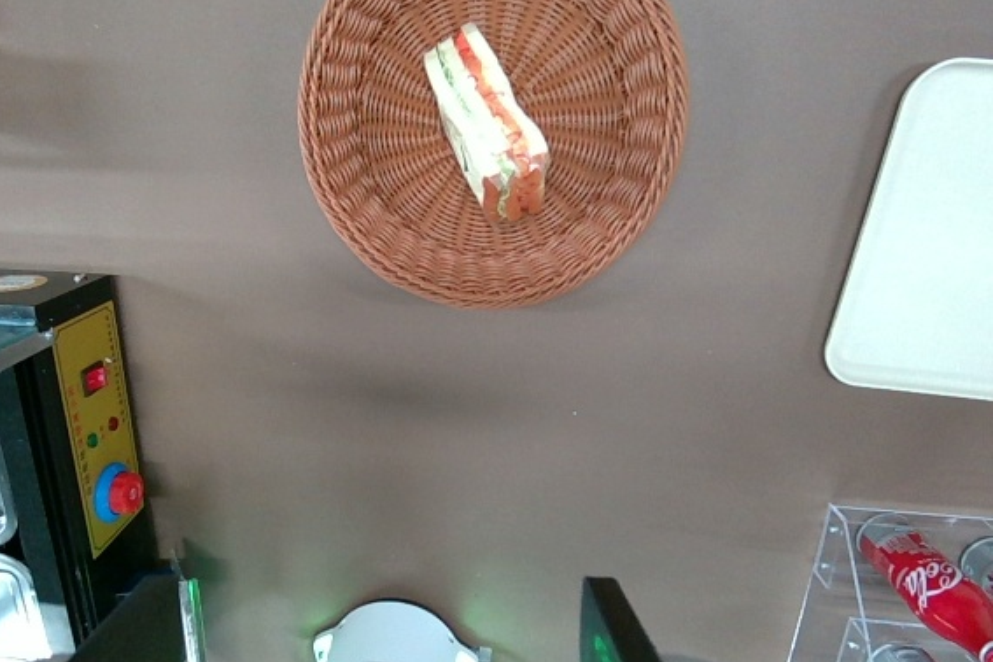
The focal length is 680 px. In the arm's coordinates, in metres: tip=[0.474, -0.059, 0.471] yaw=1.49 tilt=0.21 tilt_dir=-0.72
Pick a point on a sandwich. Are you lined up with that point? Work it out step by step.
Sandwich: at (500, 146)
Where the gripper would land: (487, 257)
Gap right in the picture: about 0.014 m
Gap up in the picture: about 0.093 m
Picture right, in the arm's axes = (cos(yaw), sin(yaw)) = (cos(1.49), sin(1.49)) = (0.081, 0.997)
Picture up, in the arm's axes = (-sin(yaw), cos(yaw)) = (-0.997, 0.081)
Move = gap right * picture right + gap up * picture up = 0.014 * (0.081, 0.997) + 0.093 * (-0.997, 0.081) = (-0.092, 0.021) m
Target = tip + move = (0.474, -0.059) + (-0.092, 0.021) = (0.382, -0.038) m
Length of the move = sqrt((-0.092)^2 + 0.021^2) = 0.094 m
Lined up (within 0.02 m)? 0.094 >= 0.02, so no
